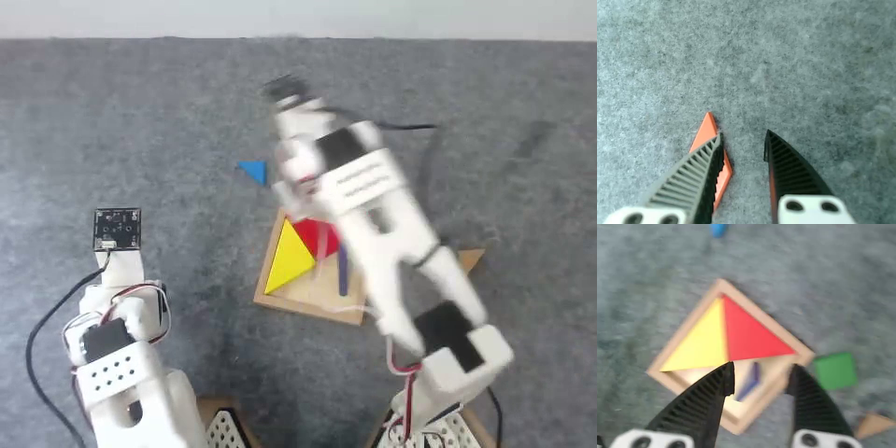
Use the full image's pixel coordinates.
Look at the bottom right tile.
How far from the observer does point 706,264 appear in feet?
0.66

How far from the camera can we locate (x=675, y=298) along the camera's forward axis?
209mm

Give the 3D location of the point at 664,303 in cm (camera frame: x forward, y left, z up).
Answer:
(21.0, 8.6, 3.3)

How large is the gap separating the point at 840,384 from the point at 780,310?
0.324 ft

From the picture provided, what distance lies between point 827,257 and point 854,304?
0.05 meters

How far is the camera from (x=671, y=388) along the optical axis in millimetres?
220

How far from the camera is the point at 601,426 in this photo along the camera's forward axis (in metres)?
0.24

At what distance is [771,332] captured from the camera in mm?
206

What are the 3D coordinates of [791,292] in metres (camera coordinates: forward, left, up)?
(0.207, -0.040, 0.043)

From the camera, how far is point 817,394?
100mm

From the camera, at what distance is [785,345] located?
20.8 centimetres

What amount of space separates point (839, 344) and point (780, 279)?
91 mm

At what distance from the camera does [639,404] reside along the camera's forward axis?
23.4cm

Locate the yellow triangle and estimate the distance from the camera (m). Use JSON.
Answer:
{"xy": [702, 345], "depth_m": 0.207}

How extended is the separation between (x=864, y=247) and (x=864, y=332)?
0.267ft

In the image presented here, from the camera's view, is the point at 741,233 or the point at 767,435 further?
the point at 767,435
